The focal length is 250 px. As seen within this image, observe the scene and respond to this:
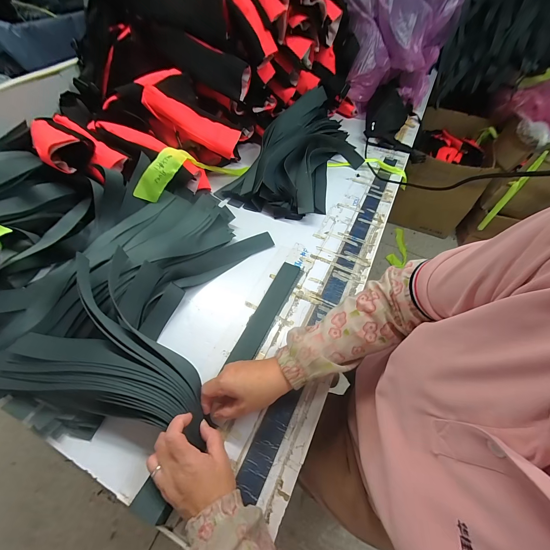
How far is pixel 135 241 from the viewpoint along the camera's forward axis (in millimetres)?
497

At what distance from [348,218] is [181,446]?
573mm

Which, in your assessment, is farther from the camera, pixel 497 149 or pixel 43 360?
pixel 497 149

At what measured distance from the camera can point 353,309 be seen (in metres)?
0.36

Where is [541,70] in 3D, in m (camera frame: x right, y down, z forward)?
(1.285, -0.983, 1.208)

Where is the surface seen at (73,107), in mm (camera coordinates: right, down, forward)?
(-518, -430, 646)

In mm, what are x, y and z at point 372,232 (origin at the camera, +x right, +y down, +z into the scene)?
(241, -104, 621)

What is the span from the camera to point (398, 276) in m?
0.35

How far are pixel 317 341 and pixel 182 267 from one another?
0.31 metres

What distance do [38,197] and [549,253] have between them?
782mm

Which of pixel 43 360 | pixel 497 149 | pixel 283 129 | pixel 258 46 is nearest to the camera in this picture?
pixel 43 360

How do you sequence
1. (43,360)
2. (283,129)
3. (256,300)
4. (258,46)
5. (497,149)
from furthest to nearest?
1. (497,149)
2. (283,129)
3. (258,46)
4. (256,300)
5. (43,360)

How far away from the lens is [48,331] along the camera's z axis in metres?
0.43

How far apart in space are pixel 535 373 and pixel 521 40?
180.5 centimetres

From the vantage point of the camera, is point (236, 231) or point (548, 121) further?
point (548, 121)

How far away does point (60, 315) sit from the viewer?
437 millimetres

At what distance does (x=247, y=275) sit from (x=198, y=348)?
0.17 m

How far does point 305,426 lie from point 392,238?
56.81 inches

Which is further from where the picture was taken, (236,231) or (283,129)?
(283,129)

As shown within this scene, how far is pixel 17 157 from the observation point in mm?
513

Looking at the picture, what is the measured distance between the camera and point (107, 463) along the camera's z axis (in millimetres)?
352

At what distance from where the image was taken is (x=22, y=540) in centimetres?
80.3

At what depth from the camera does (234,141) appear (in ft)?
2.10
